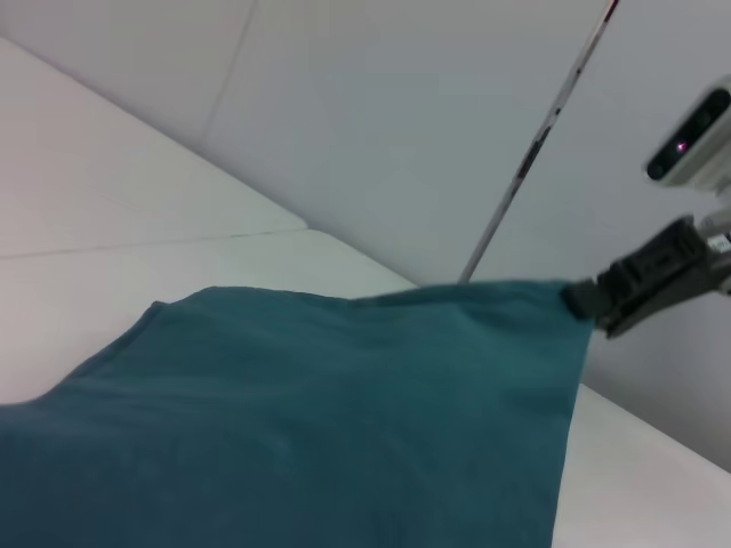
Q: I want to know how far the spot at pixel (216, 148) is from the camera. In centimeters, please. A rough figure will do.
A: 90 cm
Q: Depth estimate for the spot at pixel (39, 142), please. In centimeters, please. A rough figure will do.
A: 68 cm
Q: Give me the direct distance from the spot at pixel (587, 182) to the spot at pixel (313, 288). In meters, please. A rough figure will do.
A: 0.29 m
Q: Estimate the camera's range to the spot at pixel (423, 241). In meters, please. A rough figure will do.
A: 0.79 m
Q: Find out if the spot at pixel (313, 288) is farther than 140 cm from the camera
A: nope
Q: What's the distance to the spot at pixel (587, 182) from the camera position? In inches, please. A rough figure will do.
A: 27 in
